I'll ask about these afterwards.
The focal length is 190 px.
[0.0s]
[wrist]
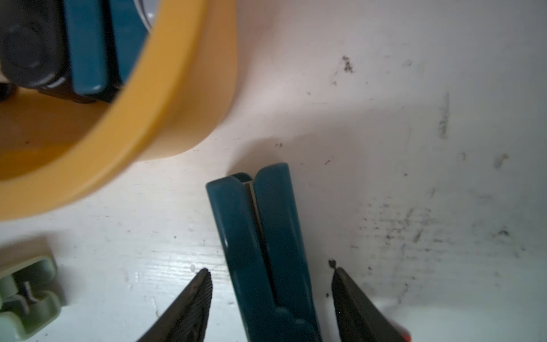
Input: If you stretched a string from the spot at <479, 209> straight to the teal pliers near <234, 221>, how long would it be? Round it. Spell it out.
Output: twelve centimetres
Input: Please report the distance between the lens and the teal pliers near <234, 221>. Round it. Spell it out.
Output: eight centimetres
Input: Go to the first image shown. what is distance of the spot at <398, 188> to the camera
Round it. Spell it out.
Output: ten centimetres
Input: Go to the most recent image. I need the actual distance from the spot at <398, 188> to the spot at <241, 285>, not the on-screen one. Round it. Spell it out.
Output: nine centimetres
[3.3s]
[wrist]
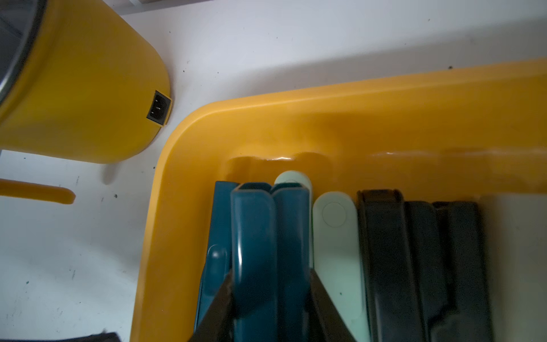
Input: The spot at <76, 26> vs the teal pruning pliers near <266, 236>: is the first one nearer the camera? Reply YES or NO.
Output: NO
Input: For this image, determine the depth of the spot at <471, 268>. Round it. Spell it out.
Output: eleven centimetres
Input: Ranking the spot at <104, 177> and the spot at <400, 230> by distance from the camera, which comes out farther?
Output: the spot at <104, 177>
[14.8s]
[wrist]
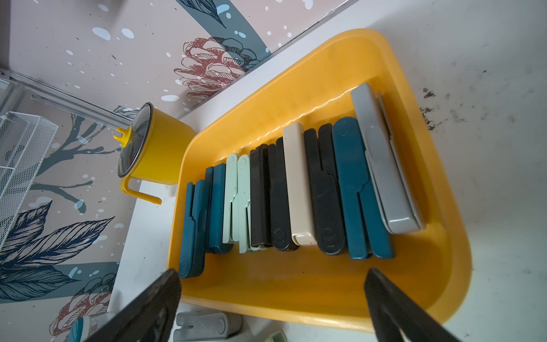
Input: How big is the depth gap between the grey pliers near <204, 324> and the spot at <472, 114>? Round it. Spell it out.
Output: ten centimetres
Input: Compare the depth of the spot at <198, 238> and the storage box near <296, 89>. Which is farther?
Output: the spot at <198, 238>
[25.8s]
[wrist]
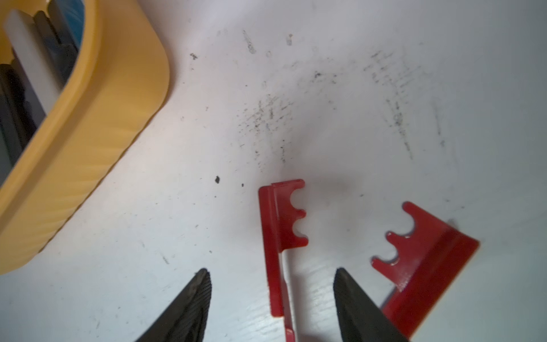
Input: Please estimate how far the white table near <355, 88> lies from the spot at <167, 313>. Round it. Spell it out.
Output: fifteen centimetres
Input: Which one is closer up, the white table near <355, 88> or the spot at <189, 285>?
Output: the spot at <189, 285>
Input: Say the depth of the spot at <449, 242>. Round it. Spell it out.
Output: eleven centimetres
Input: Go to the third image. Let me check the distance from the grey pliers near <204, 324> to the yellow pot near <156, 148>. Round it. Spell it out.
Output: thirty-two centimetres
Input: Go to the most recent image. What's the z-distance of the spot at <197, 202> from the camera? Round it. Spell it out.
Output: seventeen centimetres
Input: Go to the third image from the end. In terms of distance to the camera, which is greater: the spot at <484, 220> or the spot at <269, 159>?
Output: the spot at <269, 159>
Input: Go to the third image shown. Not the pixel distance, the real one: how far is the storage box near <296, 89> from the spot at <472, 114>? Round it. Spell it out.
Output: eighteen centimetres
